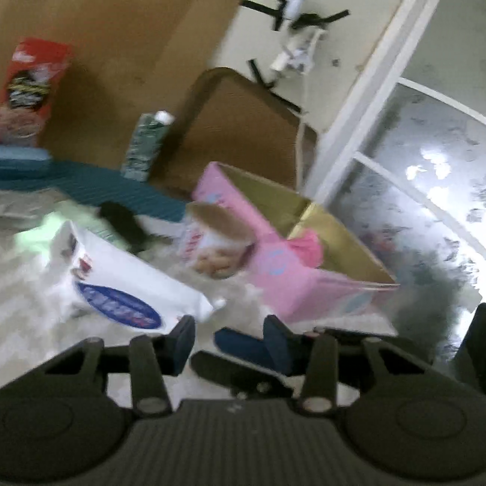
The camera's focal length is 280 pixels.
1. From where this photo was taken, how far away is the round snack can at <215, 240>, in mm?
The camera is 287 mm from the round snack can at <215, 240>.
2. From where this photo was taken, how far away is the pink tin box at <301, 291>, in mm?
The camera is 285 mm from the pink tin box at <301, 291>.
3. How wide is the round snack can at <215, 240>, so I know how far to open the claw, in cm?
7.2 cm, roughly.
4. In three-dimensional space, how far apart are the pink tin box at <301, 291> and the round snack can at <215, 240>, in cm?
My estimate is 10.3 cm.
